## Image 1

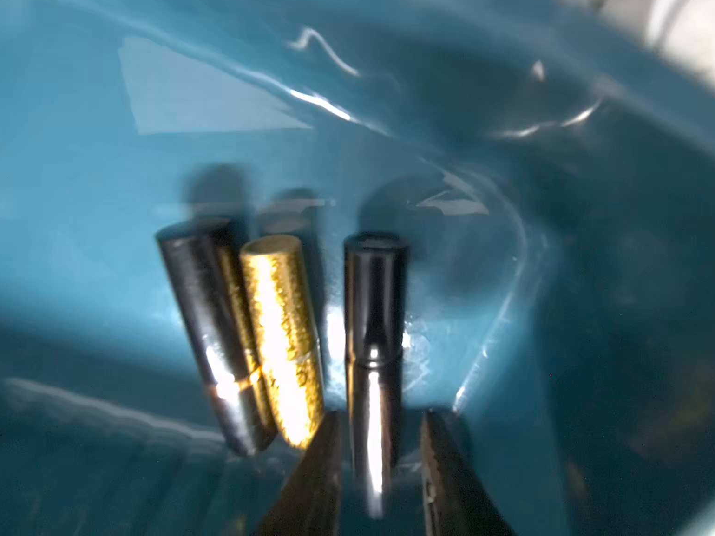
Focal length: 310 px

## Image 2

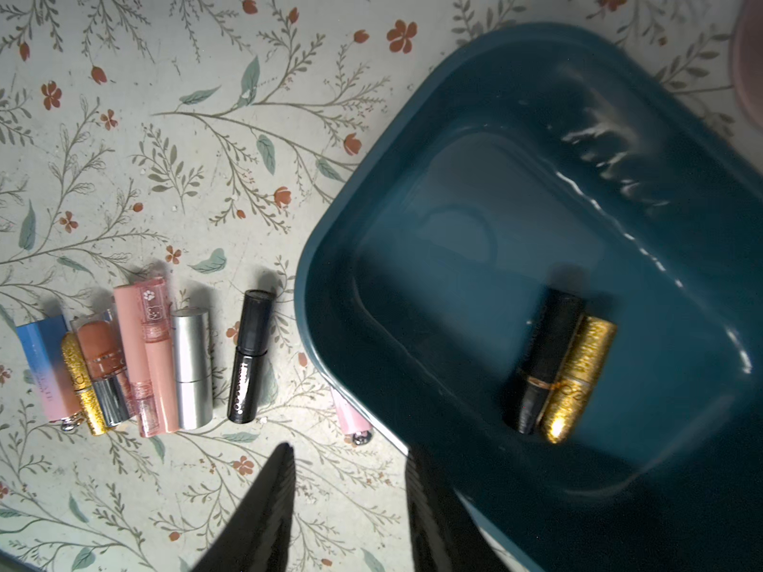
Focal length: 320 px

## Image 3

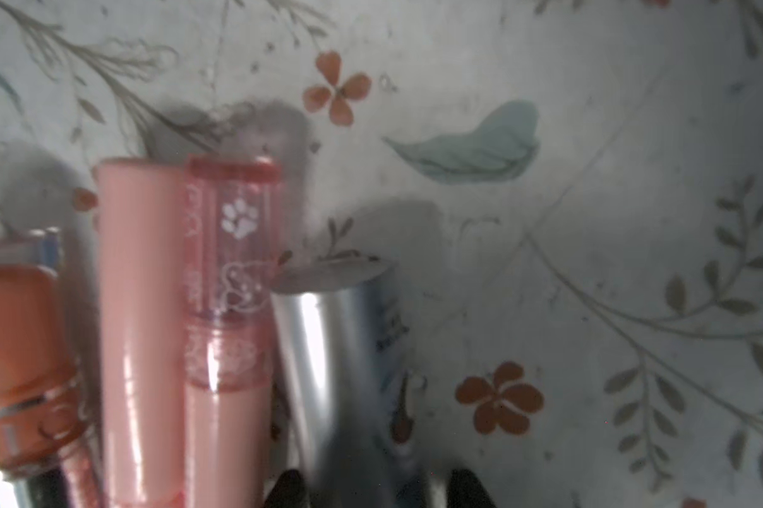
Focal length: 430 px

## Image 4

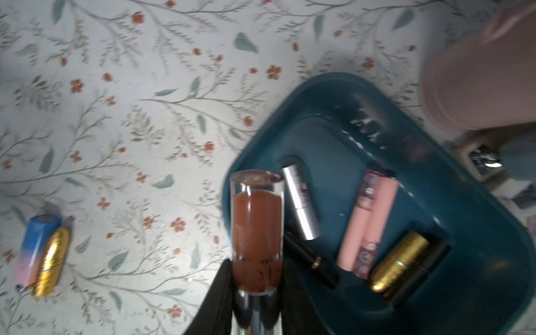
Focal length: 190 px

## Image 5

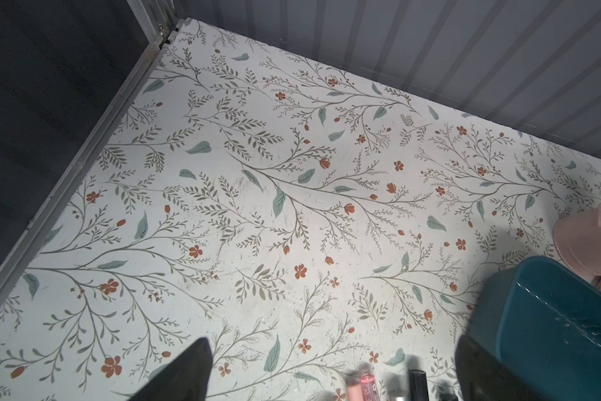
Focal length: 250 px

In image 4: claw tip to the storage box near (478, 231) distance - 22.1cm
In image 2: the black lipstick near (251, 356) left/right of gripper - Left
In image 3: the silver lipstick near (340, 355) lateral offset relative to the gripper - Left: 0.8cm
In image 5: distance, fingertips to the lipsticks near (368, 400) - 22.7cm
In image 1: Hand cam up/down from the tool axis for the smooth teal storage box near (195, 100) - Up
